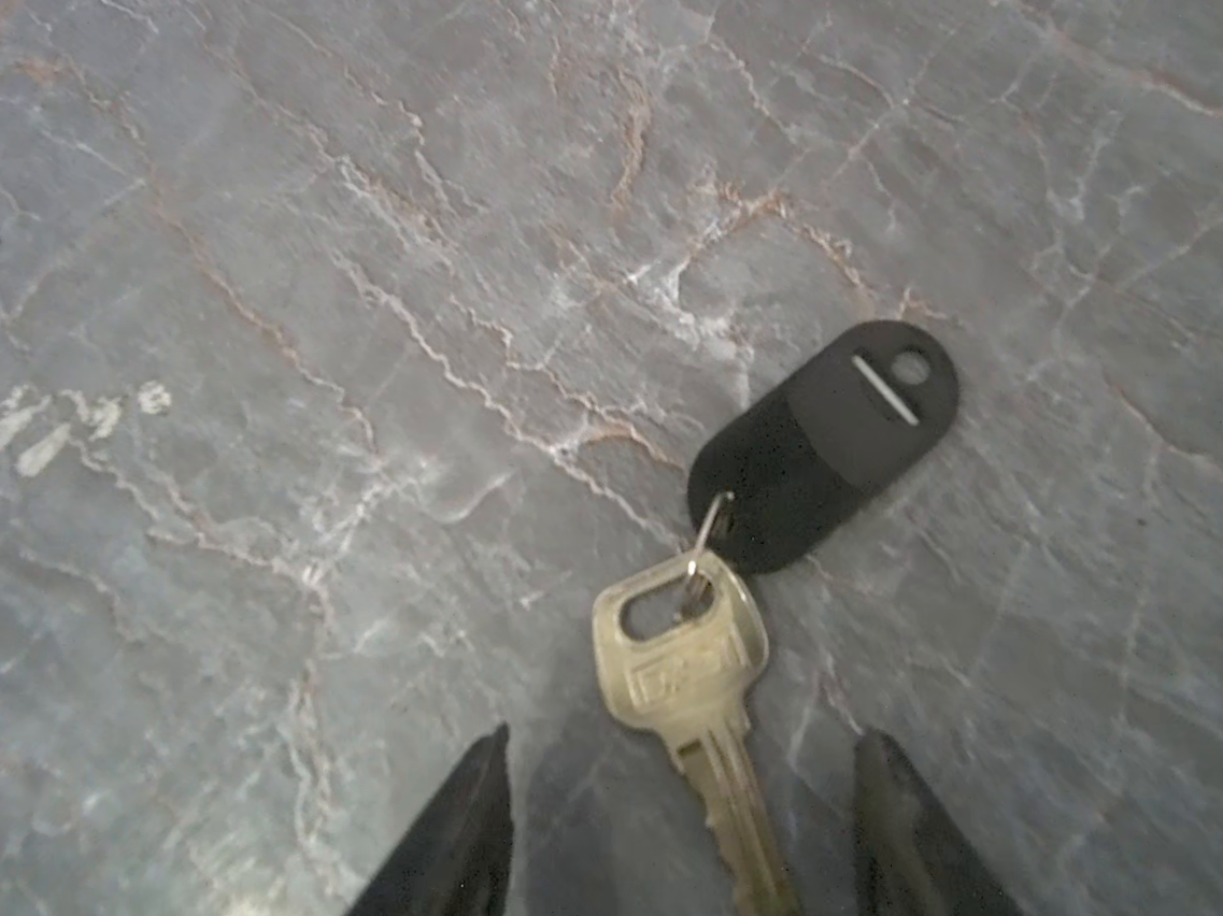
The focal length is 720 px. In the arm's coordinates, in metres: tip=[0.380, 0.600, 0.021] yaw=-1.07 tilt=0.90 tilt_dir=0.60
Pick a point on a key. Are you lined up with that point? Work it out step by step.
Key: pixel (672, 682)
Spot straight below the gripper: (678, 773)
Error right in the picture ≈ 0.000 m
Error up in the picture ≈ 0.010 m
Picture right, in the arm's axes = (cos(yaw), sin(yaw)) = (cos(-1.07), sin(-1.07)) = (0.480, -0.877)
Picture up, in the arm's axes = (-sin(yaw), cos(yaw)) = (0.877, 0.480)
Move = error right * picture right + error up * picture up = 0.000 * (0.480, -0.877) + 0.010 * (0.877, 0.480) = (0.009, 0.005) m
Goal = tip + move = (0.380, 0.600) + (0.009, 0.005) = (0.389, 0.605) m
Distance to move = sqrt(0.009^2 + 0.005^2) = 0.010 m
Lined up (within 0.02 m)? 0.010 < 0.02, so yes
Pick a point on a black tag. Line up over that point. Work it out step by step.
Black tag: pixel (809, 454)
Spot straight below the gripper: (678, 773)
Error right in the picture ≈ 0.022 m
Error up in the picture ≈ 0.042 m
Picture right, in the arm's axes = (cos(yaw), sin(yaw)) = (cos(-1.07), sin(-1.07)) = (0.480, -0.877)
Picture up, in the arm's axes = (-sin(yaw), cos(yaw)) = (0.877, 0.480)
Move = error right * picture right + error up * picture up = 0.022 * (0.480, -0.877) + 0.042 * (0.877, 0.480) = (0.047, 0.001) m
Goal = tip + move = (0.380, 0.600) + (0.047, 0.001) = (0.427, 0.601) m
Distance to move = sqrt(0.047^2 + 0.001^2) = 0.047 m
Lined up before the move (within 0.02 m)? 0.047 >= 0.02, so no
